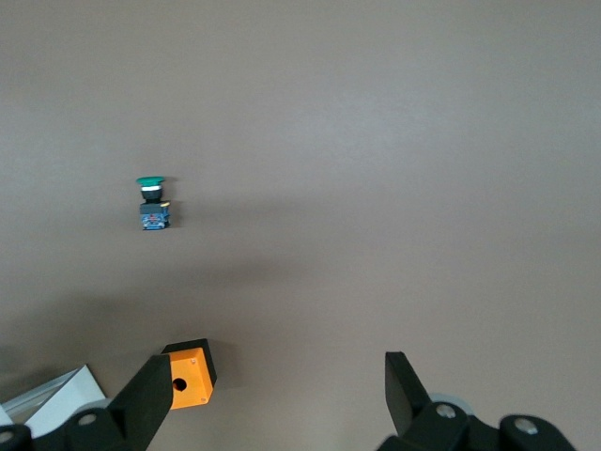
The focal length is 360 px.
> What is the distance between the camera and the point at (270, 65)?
around 529 millimetres
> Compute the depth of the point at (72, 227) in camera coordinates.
around 572 millimetres
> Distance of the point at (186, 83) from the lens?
around 534 millimetres
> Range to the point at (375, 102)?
around 538 millimetres
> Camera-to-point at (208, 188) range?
around 562 millimetres
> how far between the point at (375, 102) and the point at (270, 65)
around 163 millimetres
